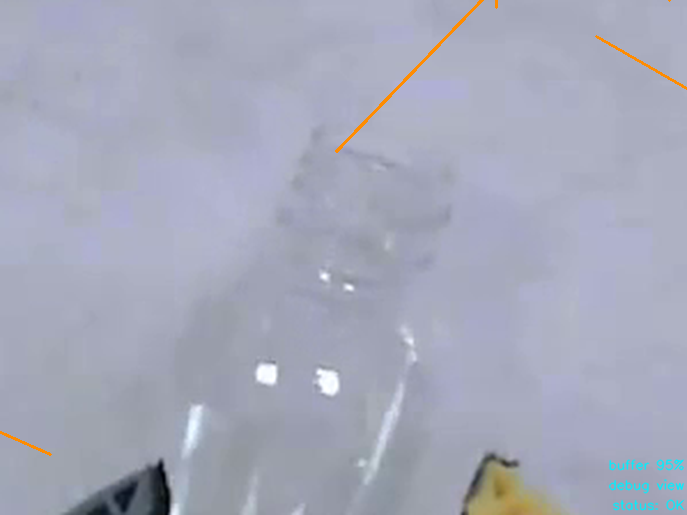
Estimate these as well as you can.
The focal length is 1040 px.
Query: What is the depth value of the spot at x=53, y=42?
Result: 15.2 cm
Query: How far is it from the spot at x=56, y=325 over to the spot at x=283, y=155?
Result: 5.0 cm
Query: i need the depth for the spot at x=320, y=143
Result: 15.3 cm
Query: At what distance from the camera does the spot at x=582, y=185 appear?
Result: 15.1 cm
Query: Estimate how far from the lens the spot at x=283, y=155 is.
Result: 15.4 cm
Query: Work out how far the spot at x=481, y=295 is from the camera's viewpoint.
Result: 15.9 cm
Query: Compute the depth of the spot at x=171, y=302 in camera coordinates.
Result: 16.5 cm
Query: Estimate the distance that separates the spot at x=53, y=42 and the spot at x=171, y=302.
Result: 4.3 cm
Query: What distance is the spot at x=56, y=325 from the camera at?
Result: 17.0 cm
